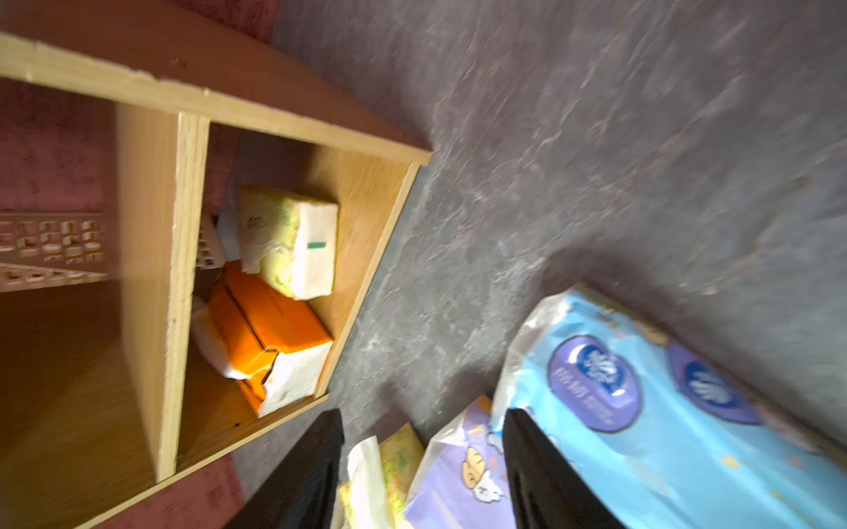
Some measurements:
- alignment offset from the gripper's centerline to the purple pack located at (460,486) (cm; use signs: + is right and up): 3, -13
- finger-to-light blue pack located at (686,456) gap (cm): 14
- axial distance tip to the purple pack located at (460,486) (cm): 5
